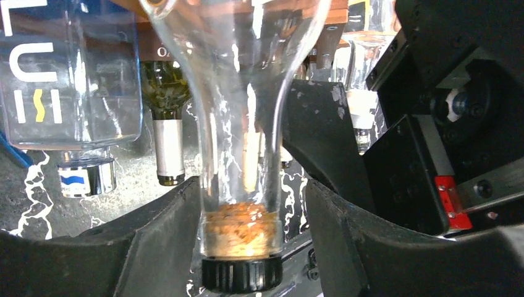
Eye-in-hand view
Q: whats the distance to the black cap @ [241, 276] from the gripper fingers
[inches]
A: Around 2.2 in to the black cap @ [241, 276].
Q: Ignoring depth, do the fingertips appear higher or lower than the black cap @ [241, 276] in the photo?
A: In the photo, the fingertips appear higher than the black cap @ [241, 276].
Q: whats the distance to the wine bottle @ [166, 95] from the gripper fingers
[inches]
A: Around 6.1 in to the wine bottle @ [166, 95].
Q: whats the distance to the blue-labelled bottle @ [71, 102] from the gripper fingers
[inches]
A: Around 4.4 in to the blue-labelled bottle @ [71, 102].
